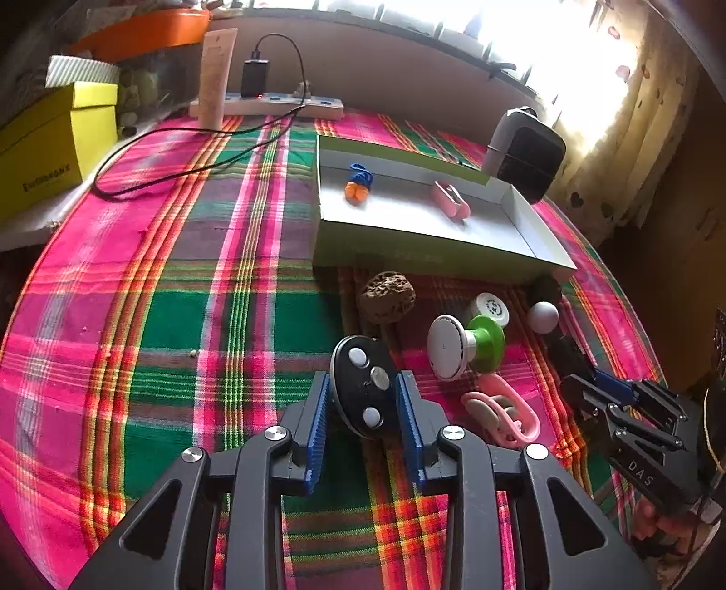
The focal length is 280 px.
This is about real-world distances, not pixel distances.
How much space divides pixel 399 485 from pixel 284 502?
5.1 centimetres

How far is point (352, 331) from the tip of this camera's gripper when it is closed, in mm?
30

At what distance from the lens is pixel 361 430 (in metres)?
0.106

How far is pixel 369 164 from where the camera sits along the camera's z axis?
25.7 cm

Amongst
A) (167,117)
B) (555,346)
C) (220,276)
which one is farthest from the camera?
(167,117)

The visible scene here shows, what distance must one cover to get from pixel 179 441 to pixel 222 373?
4.0cm

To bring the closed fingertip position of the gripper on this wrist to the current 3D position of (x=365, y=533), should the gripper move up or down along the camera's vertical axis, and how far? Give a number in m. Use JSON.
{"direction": "down", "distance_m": 0.061}

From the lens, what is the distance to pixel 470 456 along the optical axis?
6.6 centimetres

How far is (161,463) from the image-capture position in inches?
3.31

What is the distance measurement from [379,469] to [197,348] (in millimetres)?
104

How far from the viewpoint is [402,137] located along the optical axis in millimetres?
398

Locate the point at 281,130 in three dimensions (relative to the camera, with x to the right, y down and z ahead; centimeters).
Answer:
(-10.9, -23.7, 30.6)

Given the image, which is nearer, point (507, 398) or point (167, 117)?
point (507, 398)

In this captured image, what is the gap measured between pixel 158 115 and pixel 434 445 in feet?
1.915

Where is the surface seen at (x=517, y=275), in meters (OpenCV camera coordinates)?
(0.125, -0.027, 0.202)

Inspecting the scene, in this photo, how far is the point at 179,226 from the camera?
6.47 inches

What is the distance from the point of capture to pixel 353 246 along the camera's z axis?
16.1cm

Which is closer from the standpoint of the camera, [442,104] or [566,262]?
[566,262]

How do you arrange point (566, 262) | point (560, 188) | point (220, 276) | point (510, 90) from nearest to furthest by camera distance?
point (220, 276) < point (566, 262) < point (510, 90) < point (560, 188)

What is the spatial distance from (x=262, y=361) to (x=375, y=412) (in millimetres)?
59

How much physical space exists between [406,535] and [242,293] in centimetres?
14.9

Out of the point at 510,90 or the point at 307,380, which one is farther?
the point at 510,90

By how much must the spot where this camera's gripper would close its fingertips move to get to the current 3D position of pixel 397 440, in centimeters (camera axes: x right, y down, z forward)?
(1.7, 2.7, -1.0)

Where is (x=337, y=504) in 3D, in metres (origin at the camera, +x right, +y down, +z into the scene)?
(-0.011, 0.083, 0.097)

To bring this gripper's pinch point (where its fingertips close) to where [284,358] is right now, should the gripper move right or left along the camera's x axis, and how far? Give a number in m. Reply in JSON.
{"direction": "left", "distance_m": 0.038}

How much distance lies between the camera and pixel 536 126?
26.4 cm

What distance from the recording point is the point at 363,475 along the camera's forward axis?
107 millimetres
